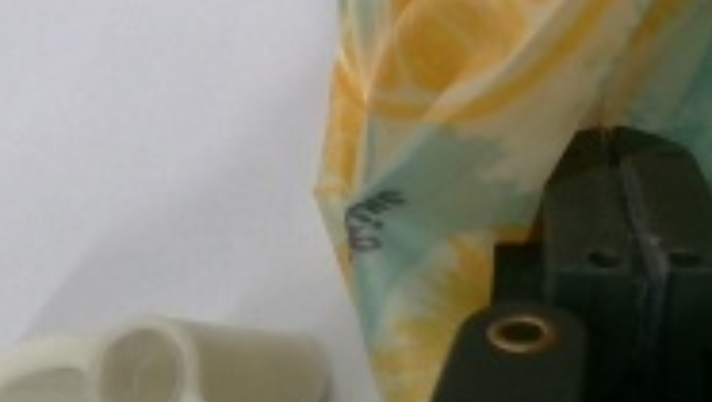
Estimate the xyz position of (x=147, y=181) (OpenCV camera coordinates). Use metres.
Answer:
(-0.039, -0.004, 0.172)

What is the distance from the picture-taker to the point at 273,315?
0.154 meters

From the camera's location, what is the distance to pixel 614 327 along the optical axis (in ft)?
0.249

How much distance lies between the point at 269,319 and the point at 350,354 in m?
0.017

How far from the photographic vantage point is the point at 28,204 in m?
0.184

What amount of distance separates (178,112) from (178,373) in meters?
0.071

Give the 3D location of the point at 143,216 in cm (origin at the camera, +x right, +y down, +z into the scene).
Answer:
(-3.9, 0.3, 17.1)

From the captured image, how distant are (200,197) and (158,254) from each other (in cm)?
1.3

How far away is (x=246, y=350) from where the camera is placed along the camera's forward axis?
4.91 inches

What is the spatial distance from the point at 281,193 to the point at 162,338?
47 millimetres

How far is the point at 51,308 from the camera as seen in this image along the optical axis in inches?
6.93

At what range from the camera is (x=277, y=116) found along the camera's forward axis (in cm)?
16.2

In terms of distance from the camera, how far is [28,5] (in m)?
0.196

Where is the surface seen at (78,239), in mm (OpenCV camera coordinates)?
(-53, 7, 177)

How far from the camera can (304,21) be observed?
0.164 metres

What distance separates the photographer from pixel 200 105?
0.171 m
